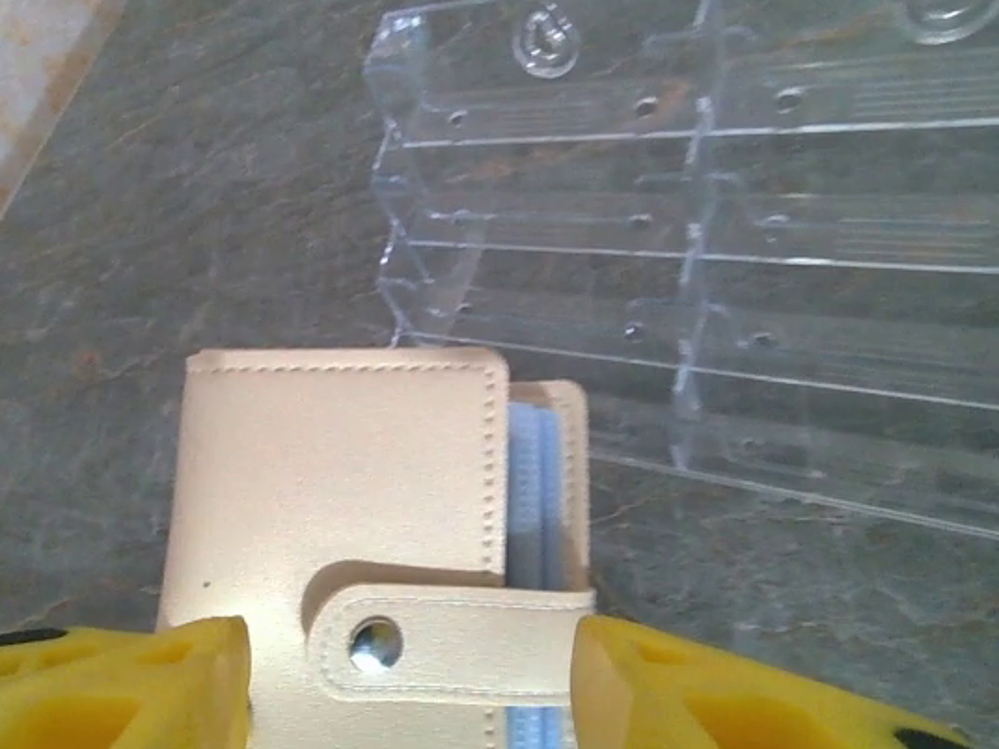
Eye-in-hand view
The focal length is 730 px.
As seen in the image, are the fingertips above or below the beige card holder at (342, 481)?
below

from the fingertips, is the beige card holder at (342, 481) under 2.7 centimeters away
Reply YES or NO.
NO

